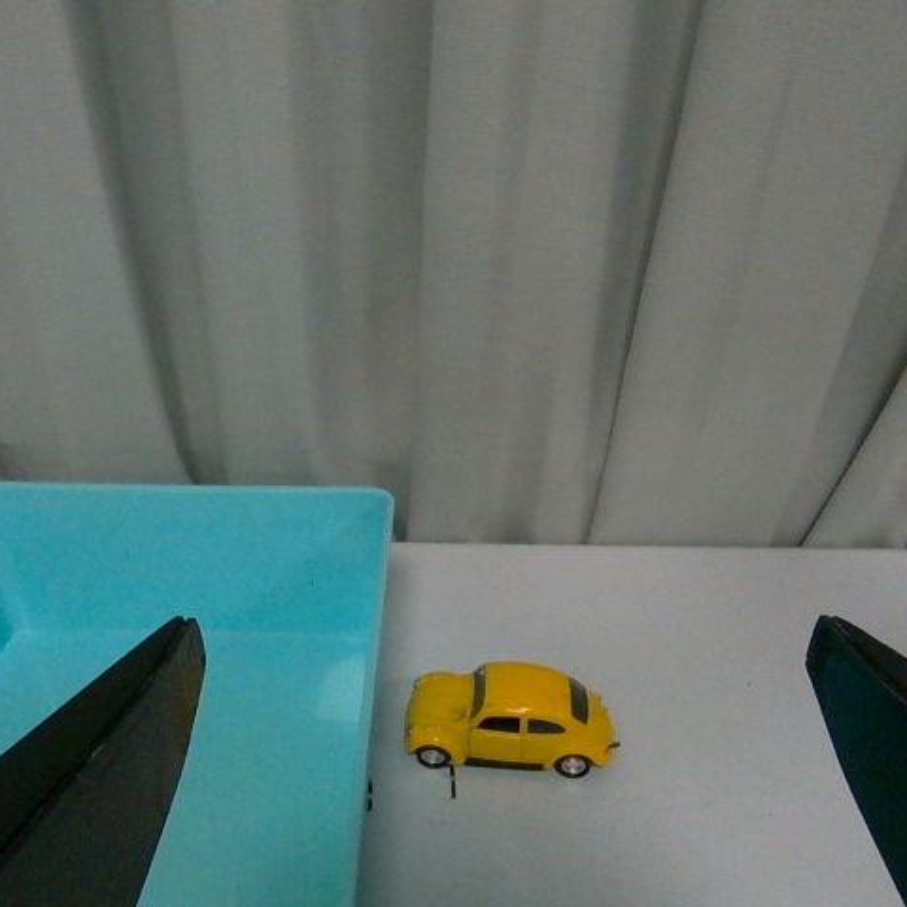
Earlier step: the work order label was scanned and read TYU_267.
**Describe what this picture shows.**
A small yellow toy car sits on a pale tabletop beside a light blue bin, with a grey curtain behind and dark gripper fingers at the left and right edges.

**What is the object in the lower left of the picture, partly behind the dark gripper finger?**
It is a light blue open bin.

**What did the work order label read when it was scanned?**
TYU_267

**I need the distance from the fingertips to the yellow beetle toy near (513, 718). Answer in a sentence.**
Right now, the yellow beetle toy near (513, 718) is 283 mm from the gripper tips.

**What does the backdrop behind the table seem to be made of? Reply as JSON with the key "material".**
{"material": "fabric"}

